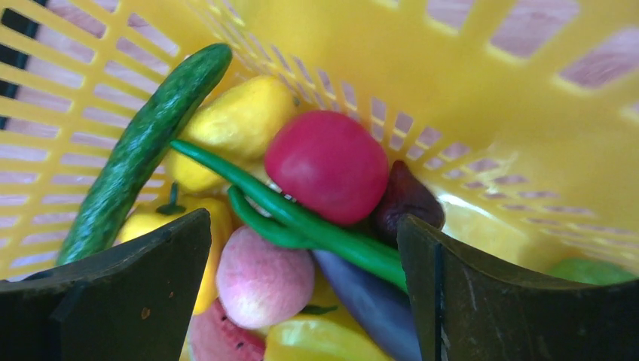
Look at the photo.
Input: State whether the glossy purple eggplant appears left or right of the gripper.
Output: Right.
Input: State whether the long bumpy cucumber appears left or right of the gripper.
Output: Left.
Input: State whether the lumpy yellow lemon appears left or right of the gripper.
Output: Left.
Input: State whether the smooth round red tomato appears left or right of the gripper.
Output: Right.
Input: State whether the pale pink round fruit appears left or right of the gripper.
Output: Left.
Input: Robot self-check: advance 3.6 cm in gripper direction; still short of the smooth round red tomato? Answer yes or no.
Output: Yes.
